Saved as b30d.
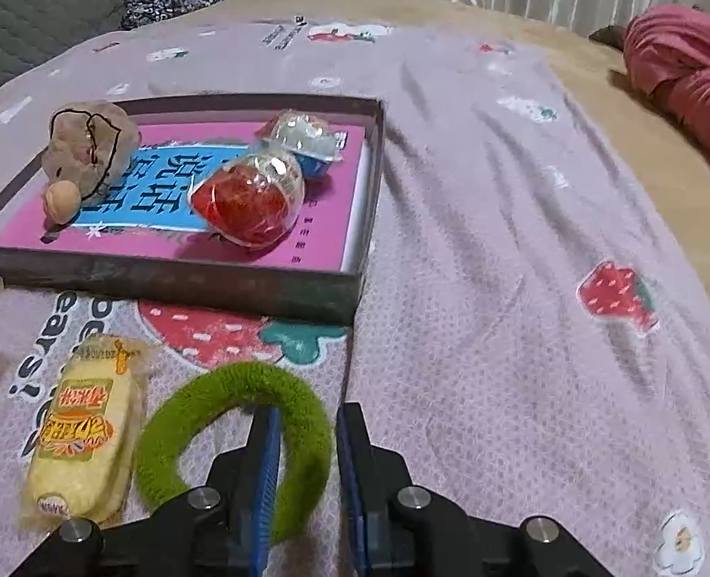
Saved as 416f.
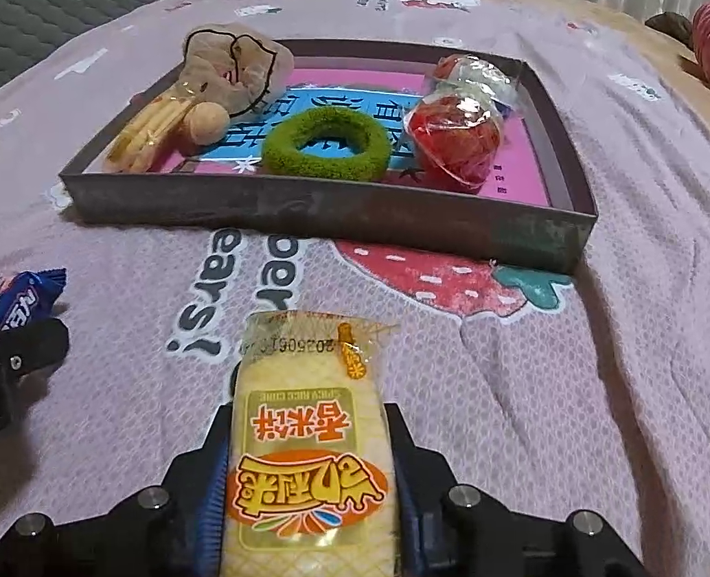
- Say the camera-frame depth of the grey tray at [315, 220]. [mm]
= 205
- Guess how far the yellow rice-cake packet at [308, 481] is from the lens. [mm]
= 85
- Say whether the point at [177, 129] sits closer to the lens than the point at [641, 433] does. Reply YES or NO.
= NO
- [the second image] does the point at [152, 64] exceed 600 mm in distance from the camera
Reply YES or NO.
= NO
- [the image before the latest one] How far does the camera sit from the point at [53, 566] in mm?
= 44
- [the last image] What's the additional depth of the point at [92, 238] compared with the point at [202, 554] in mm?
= 152
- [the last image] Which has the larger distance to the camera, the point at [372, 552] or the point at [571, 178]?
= point at [571, 178]
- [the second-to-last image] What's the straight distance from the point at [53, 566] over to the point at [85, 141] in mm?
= 355
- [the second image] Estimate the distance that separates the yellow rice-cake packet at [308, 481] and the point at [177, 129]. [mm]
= 247
